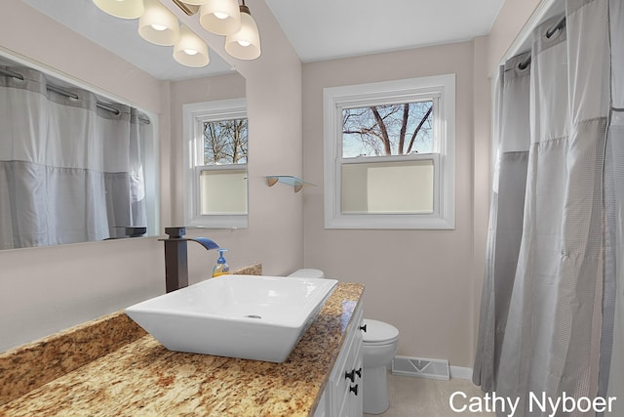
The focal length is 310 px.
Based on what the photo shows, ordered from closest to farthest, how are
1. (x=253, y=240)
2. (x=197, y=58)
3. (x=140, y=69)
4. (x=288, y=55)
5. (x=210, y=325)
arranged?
1. (x=210, y=325)
2. (x=140, y=69)
3. (x=197, y=58)
4. (x=253, y=240)
5. (x=288, y=55)

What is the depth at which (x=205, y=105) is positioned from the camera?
1319 millimetres

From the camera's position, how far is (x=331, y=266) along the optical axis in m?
2.55

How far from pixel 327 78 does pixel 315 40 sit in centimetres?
34

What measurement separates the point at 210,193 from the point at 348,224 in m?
1.41

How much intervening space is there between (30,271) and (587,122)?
1.75 meters

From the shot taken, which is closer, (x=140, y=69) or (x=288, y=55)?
(x=140, y=69)

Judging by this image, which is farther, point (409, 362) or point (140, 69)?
point (409, 362)

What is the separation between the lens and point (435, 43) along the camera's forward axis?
2.32 meters

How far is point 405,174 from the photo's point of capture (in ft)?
8.14

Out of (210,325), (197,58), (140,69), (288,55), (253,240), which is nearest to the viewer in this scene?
(210,325)

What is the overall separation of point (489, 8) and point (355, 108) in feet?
3.57

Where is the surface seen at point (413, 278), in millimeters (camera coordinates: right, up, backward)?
(797, -549, -2398)

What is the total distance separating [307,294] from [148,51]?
0.98 metres

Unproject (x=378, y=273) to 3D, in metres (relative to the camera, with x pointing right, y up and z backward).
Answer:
(0.54, -0.52, -2.46)

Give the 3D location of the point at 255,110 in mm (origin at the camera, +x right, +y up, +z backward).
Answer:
(-318, 552, -1736)

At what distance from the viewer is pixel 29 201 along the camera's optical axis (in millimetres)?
694

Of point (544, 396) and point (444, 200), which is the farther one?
point (444, 200)

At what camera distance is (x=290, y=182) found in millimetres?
2199

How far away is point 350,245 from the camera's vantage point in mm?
2520

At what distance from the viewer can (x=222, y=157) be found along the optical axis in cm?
145

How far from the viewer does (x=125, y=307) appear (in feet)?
3.12

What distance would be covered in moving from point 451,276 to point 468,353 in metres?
0.58
